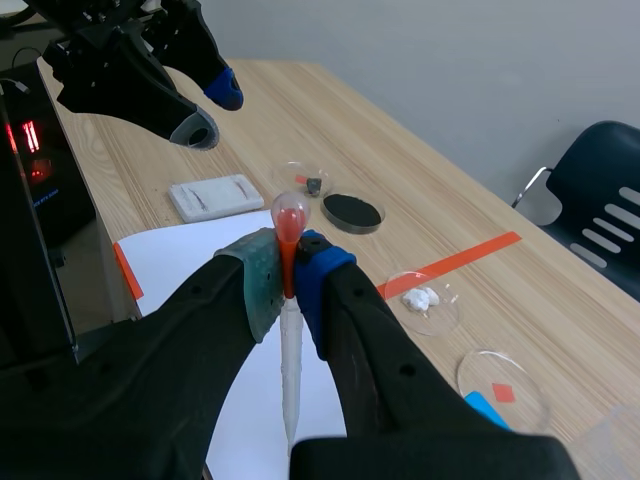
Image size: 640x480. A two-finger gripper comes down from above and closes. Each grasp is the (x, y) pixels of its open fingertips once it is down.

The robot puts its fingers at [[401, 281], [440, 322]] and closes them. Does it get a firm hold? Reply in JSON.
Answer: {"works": true}

